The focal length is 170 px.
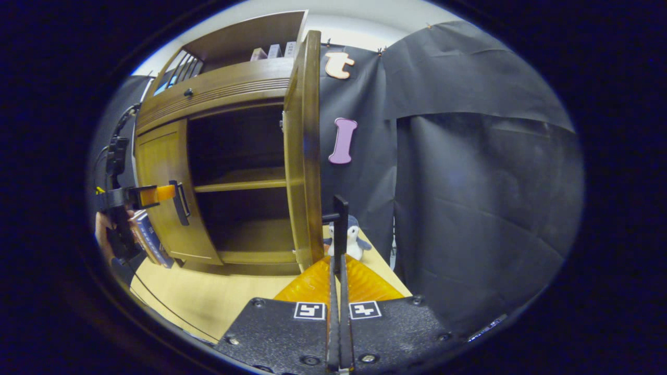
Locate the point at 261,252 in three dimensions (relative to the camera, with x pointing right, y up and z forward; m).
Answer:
(-0.256, -0.243, 0.514)

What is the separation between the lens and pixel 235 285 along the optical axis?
1.440 ft

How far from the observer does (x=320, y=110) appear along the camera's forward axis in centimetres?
90.7

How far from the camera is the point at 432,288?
0.580m

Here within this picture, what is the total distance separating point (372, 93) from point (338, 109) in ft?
0.950

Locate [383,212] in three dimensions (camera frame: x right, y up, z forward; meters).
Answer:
(0.331, -0.161, 1.100)

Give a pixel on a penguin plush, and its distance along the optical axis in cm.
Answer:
[355, 242], 55.4 cm

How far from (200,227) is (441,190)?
0.872 m

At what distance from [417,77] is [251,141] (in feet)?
2.837

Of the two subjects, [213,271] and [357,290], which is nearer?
[357,290]

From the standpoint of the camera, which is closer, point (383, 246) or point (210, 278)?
point (210, 278)

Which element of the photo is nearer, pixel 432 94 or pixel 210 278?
pixel 210 278

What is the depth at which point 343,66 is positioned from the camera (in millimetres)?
832

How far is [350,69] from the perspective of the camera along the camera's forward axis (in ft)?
2.787

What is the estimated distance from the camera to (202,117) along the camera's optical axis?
29.9 cm

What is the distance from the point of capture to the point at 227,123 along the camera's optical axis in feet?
1.824

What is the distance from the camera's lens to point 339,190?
108.2cm

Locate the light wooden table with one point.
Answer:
(208,297)

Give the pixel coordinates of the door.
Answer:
(302, 155)

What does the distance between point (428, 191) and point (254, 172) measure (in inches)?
28.11
